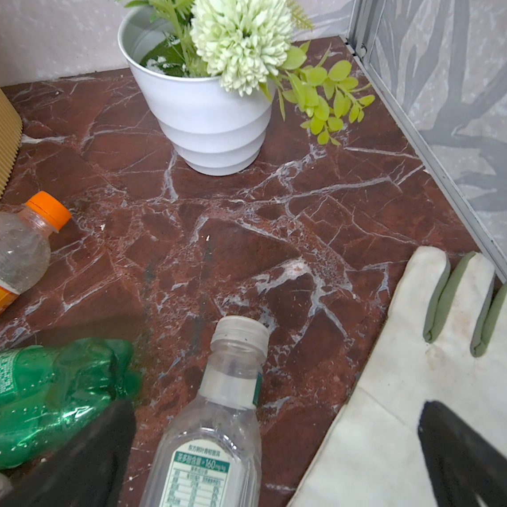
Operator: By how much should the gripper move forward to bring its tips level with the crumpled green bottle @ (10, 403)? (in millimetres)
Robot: 62 mm
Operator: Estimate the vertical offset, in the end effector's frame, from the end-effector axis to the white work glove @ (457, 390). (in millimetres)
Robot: down: 95 mm
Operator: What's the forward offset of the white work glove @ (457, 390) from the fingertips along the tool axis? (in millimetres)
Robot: 83 mm
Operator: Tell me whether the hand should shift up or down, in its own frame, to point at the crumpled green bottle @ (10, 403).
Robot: down
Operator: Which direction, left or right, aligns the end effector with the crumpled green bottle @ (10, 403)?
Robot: left
